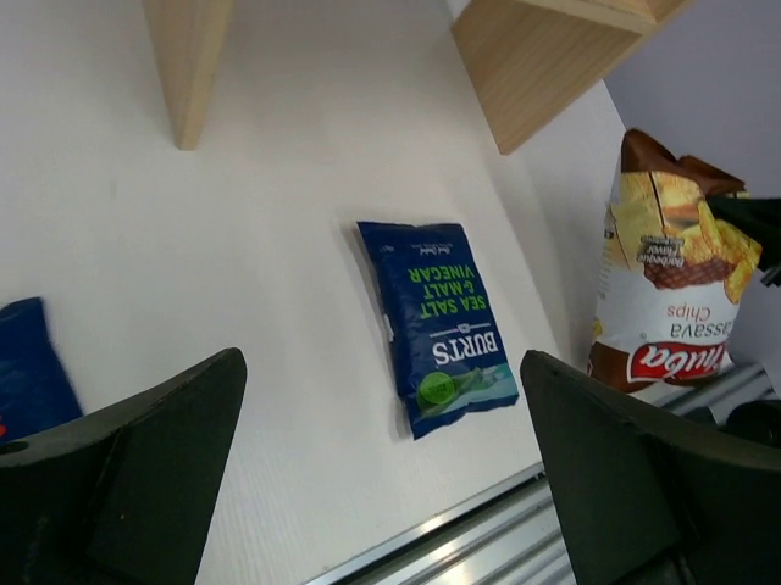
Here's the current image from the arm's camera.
> What is the projected distance from the fingertips to the blue chips bag @ x=452, y=366 along the approach direction? No need to be exact.
6 inches
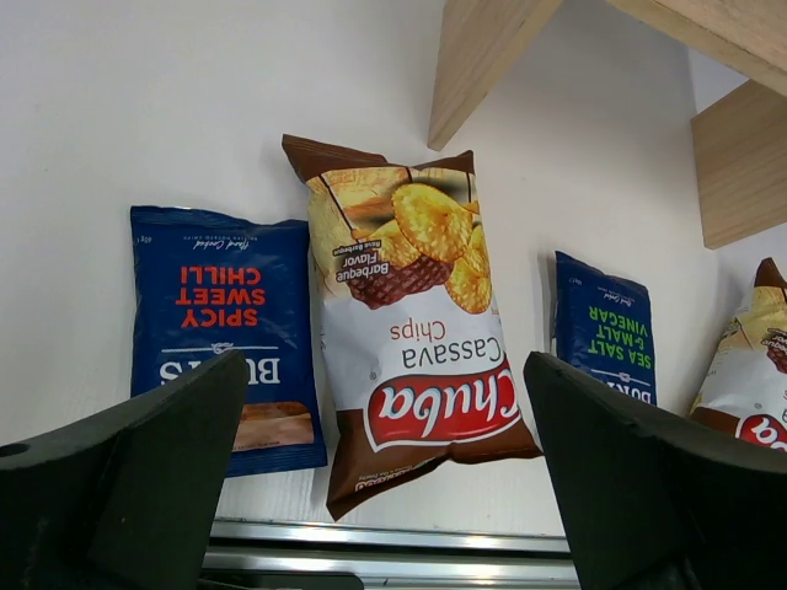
> What is the projected distance from the fingertips to the blue chips bag @ x=223, y=282 along the approach direction? No need to be exact.
6 inches
